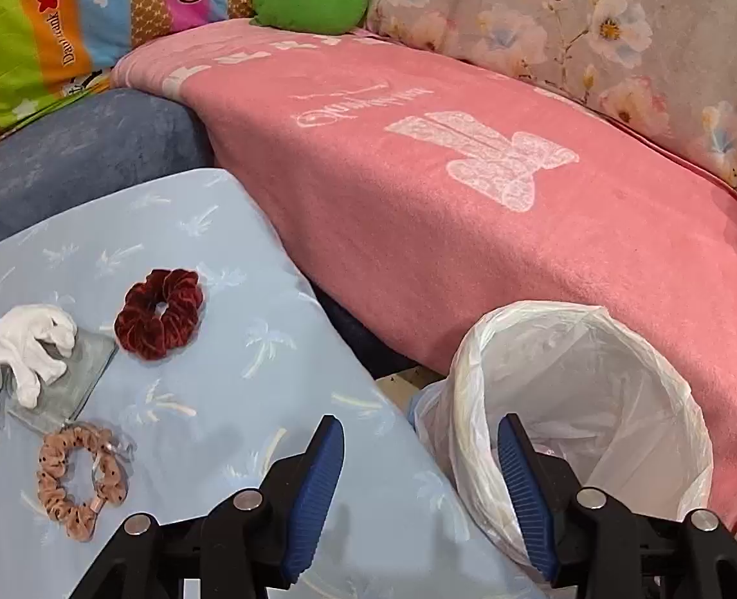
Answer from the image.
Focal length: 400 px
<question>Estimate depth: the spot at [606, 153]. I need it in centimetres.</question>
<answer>56.5 cm</answer>
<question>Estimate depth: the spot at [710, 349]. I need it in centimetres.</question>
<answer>28.6 cm</answer>
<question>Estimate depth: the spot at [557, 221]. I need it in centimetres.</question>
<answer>38.6 cm</answer>
